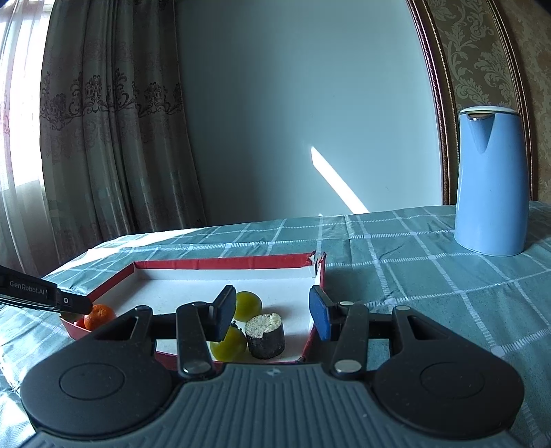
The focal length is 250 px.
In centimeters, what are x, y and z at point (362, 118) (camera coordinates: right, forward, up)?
(36.1, 92.5, 44.6)

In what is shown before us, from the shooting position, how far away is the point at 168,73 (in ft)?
3.860

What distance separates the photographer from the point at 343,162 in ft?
3.362

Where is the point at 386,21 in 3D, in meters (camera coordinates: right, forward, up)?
(0.469, 0.718, 0.851)

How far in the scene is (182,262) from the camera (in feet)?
1.260

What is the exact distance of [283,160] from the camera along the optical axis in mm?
1144

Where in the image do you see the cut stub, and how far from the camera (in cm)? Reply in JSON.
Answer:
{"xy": [266, 336], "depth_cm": 20.2}

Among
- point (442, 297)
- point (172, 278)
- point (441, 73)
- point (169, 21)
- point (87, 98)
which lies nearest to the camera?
point (442, 297)

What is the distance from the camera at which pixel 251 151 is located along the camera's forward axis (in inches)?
47.29

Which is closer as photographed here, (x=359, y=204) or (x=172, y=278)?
(x=172, y=278)

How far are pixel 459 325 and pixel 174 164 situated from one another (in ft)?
4.453

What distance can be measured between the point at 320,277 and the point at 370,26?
1070mm

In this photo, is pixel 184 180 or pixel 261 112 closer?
pixel 261 112

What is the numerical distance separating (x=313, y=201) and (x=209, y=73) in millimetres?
871

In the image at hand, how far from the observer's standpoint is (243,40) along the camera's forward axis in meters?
1.033

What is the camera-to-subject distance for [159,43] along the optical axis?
1.055 meters

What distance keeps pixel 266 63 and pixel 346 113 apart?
45.3cm

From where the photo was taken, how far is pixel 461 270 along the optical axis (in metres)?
0.279
